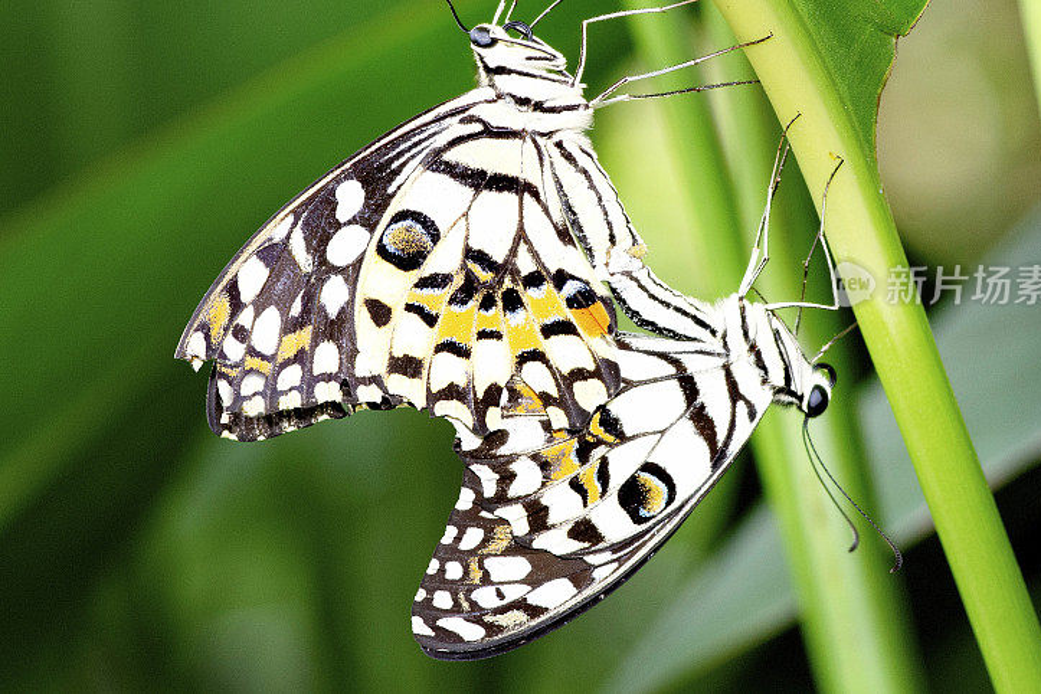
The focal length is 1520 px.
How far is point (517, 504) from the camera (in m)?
0.150
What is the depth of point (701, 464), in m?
0.149
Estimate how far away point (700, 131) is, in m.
0.154
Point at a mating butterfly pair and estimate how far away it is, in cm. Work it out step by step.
Position in the image: (498, 344)
Opposite edges: (331, 172), (671, 529)
Apparent size = sqrt((671 - 331)**2 + (529 - 172)**2) = 493 px
Actual size ~ 4.8 cm
Distance = focal length * actual size / apparent size = 1520 * 4.8 / 493 = 14.8 cm
